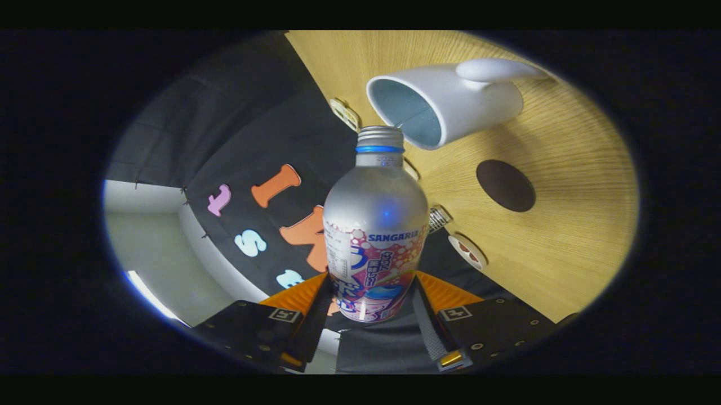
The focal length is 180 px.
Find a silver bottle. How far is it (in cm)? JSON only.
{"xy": [375, 225], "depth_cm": 8.8}
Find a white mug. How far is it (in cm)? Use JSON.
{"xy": [451, 101], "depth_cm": 6.7}
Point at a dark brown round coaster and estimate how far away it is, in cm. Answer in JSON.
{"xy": [505, 186], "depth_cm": 18.6}
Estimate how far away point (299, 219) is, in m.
0.912
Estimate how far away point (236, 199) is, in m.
0.863
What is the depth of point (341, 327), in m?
1.012
